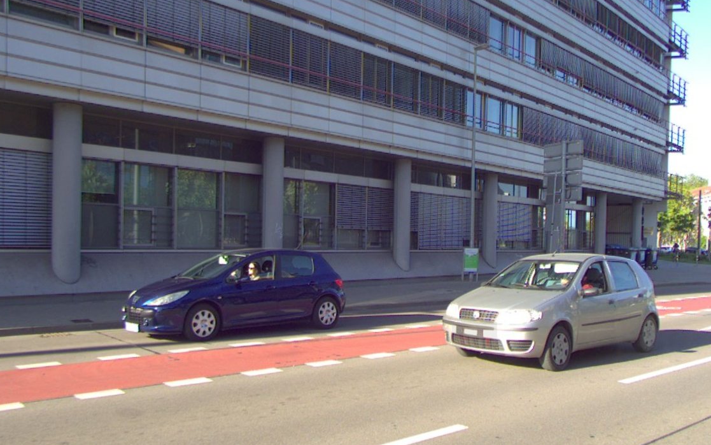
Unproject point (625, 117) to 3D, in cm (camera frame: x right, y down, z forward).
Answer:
(1520, -566, 3611)

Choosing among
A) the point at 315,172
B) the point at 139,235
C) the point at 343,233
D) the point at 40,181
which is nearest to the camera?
the point at 40,181

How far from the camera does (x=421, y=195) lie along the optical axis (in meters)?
24.4

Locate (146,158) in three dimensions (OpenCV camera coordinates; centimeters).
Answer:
(-533, -156, 1606)

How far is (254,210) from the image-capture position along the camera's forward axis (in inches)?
742

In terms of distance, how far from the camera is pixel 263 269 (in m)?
11.6

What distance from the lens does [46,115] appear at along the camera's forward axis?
14.5 metres

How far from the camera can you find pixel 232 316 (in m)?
10.7

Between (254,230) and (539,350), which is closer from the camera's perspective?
(539,350)

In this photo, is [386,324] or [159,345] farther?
[386,324]

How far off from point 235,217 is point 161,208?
8.13 ft

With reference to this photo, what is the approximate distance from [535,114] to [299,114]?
46.5 feet

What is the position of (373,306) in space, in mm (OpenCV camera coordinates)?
(462, 2060, 16021)

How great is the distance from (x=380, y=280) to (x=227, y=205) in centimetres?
604

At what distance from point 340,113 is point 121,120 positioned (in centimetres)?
659

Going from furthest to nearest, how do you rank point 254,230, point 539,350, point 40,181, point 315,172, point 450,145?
1. point 450,145
2. point 315,172
3. point 254,230
4. point 40,181
5. point 539,350

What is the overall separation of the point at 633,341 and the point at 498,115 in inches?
777

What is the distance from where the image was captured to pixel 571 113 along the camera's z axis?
102 ft

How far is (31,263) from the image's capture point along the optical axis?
1380cm

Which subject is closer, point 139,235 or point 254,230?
point 139,235

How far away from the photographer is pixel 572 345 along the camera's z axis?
8188 mm

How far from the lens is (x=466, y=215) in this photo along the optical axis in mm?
26623

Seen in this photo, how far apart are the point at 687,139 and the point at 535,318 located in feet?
143
